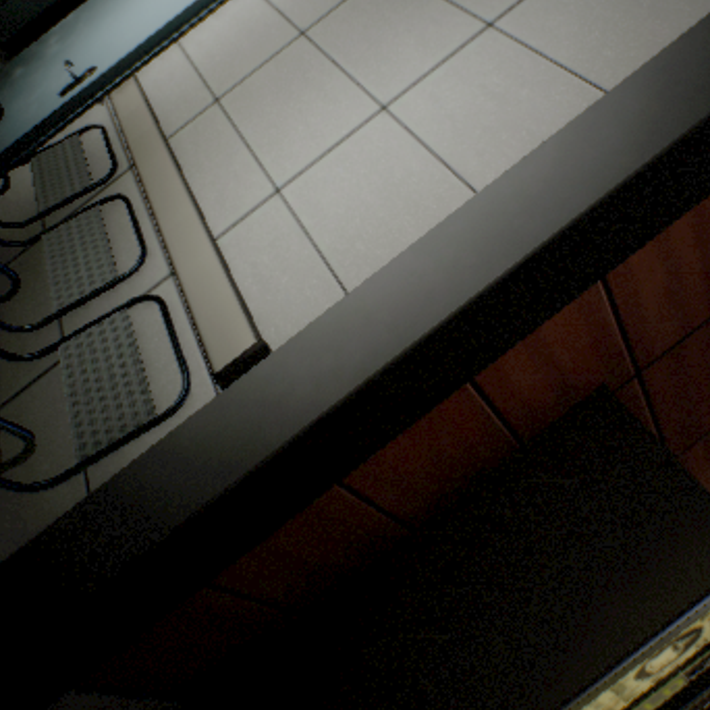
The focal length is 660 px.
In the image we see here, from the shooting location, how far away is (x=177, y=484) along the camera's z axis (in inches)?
75.3

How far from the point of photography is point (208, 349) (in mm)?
2070

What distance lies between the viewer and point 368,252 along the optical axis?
2.01m

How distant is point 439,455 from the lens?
225 centimetres

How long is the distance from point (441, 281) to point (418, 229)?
0.24 metres

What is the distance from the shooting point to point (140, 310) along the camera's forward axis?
2.40m

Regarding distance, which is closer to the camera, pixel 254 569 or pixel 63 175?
pixel 254 569

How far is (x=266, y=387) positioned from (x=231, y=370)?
0.14m

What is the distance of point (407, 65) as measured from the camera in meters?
2.34

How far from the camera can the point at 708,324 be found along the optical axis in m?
2.48

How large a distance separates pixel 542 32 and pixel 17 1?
4845 mm

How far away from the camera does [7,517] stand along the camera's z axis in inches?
87.4

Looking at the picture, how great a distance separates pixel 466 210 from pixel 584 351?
0.69m

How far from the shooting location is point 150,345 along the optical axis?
228 cm

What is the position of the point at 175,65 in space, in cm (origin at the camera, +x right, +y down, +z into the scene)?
(-91, -147, 321)

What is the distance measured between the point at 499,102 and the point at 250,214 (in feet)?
3.14

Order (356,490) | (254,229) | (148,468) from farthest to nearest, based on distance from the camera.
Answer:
(254,229) → (356,490) → (148,468)

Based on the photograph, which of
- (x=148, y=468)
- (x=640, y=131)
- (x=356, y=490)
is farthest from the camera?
(x=356, y=490)

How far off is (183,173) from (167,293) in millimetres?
623

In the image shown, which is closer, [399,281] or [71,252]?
[399,281]

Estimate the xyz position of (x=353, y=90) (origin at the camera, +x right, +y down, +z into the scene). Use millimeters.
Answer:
(-5, -1020, 2422)

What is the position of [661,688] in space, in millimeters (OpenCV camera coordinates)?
(991, 1049, 2309)

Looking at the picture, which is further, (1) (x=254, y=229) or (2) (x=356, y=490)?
(1) (x=254, y=229)
